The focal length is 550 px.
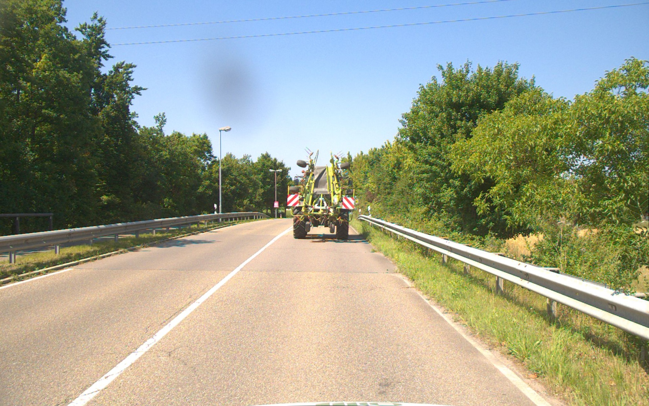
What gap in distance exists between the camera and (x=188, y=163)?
4341 cm

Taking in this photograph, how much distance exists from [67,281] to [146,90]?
78.4 ft

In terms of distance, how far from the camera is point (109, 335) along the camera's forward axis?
20.4 ft

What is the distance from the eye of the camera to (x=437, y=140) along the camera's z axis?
60.9 ft

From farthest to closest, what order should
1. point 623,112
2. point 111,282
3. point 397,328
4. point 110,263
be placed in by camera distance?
1. point 110,263
2. point 623,112
3. point 111,282
4. point 397,328

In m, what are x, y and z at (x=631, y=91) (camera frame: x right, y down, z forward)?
(8.13, -2.76, 14.68)

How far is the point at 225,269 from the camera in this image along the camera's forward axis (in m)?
12.2

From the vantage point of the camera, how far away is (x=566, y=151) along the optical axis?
13.6 m

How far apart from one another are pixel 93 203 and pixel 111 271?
16.5 m

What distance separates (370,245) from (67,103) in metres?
13.0

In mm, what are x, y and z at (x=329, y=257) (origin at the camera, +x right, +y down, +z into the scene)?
(-18, 1545, 15184)

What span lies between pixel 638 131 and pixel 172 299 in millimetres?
12106

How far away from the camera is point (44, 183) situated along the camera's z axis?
22.8 m

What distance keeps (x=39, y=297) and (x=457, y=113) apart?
1604cm

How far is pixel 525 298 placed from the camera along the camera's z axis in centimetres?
805

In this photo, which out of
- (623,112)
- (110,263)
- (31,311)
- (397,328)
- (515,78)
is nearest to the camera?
(397,328)

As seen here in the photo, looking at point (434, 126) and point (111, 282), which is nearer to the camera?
point (111, 282)

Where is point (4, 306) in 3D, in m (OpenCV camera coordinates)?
(-4.74, 1.48, 7.95)

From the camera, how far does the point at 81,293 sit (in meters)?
9.02

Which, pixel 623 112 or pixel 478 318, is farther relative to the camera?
pixel 623 112

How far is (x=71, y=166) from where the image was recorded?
23.8 metres

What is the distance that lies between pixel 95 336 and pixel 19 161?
57.9 ft

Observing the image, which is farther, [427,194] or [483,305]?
[427,194]
